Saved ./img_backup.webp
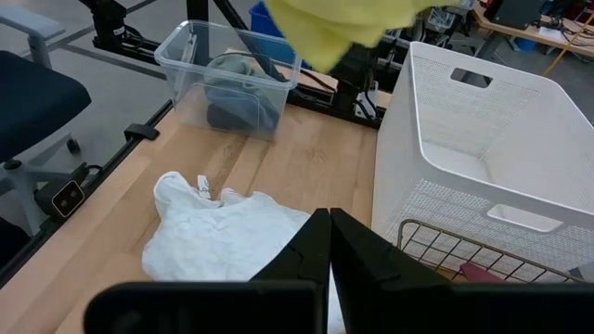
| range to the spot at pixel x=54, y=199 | 415 millimeters. |
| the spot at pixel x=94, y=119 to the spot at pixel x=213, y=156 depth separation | 1250 millimeters. |
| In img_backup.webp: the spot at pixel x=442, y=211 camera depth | 389 millimeters. |
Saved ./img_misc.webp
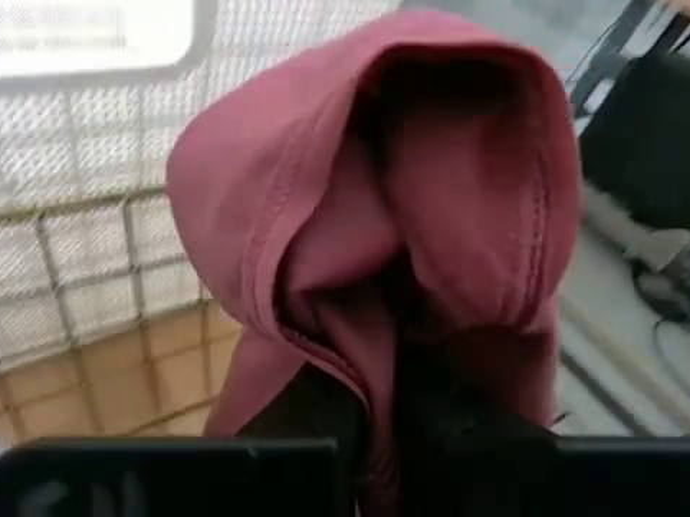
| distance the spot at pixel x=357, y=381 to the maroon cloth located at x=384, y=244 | 22 millimeters. |
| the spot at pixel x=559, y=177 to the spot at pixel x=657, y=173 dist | 2245 millimeters. |
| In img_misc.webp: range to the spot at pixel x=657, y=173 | 1930 millimeters. |
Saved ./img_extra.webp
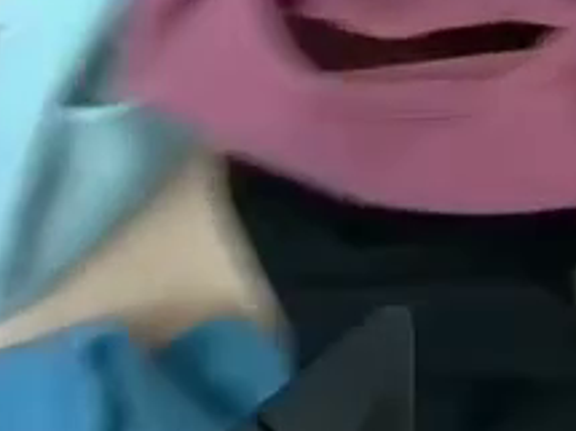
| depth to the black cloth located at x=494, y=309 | 204 millimeters. |
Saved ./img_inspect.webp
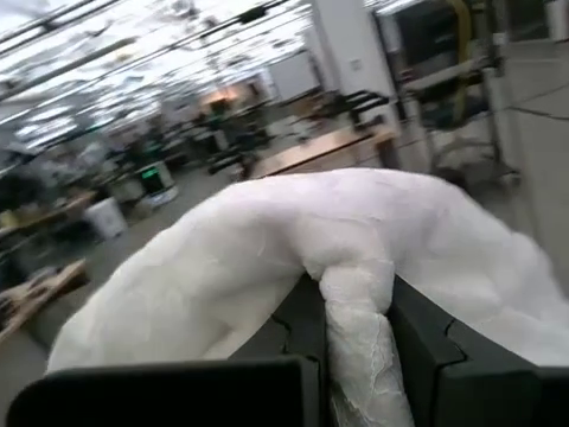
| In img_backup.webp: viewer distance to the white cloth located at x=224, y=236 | 383 millimeters. |
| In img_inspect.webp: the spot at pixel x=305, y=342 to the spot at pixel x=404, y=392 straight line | 24 millimeters. |
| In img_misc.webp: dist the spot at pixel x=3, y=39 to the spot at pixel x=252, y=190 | 106 millimeters. |
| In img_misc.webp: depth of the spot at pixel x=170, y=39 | 149 millimeters. |
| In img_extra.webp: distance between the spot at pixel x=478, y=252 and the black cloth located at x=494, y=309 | 14 millimeters. |
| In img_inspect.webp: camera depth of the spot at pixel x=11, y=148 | 4925 millimeters. |
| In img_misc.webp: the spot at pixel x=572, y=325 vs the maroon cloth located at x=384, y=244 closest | The maroon cloth located at x=384, y=244. |
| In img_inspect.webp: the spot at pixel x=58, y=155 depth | 5049 millimeters. |
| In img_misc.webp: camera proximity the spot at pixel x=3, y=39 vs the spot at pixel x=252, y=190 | The spot at pixel x=252, y=190. |
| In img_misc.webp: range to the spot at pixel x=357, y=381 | 74 millimeters. |
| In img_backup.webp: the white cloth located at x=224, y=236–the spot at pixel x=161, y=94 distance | 2063 millimeters. |
